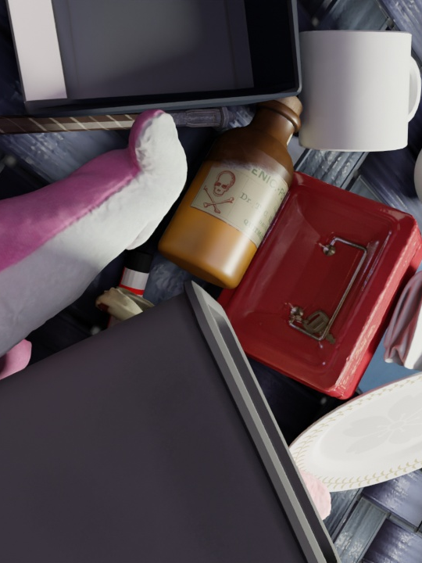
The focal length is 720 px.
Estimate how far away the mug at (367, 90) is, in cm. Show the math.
Opposite edges: (299, 94), (421, 93)
Physical span ≈ 10.2 cm
Apparent span = √((421 - 299)² + (94 - 93)²) = 122 px
Distance from the camera = focal length · physical span / apparent span = 720 · 10.2 / 122 = 60.2 cm
